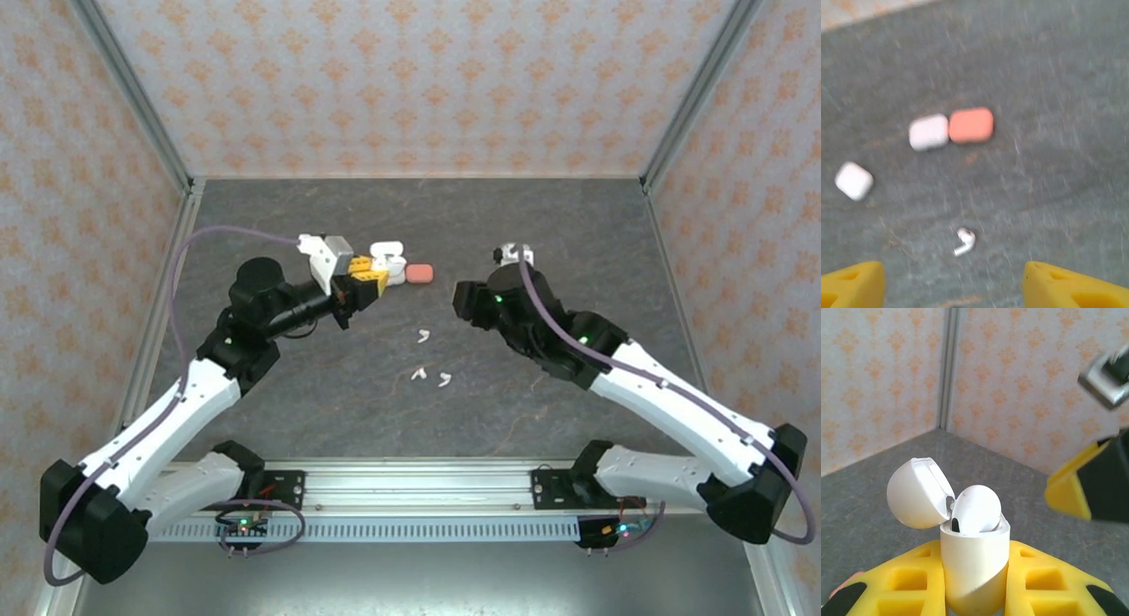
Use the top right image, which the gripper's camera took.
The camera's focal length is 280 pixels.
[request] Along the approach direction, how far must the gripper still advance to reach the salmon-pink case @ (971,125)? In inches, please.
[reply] about 11.3 in
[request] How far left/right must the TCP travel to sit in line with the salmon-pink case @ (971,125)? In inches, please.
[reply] right: 0.9 in
